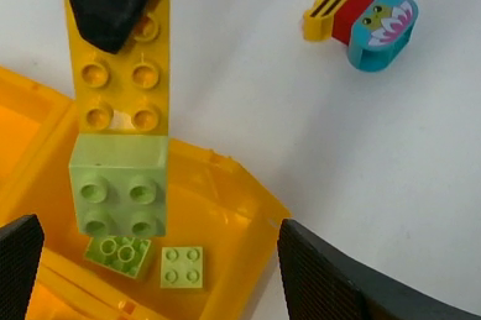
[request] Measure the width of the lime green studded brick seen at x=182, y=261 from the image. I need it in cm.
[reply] 3.2
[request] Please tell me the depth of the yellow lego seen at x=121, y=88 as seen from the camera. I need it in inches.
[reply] 6.2
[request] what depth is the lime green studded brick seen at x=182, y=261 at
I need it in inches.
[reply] 14.3
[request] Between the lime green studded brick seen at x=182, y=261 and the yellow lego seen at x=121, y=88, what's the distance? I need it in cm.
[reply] 22.8
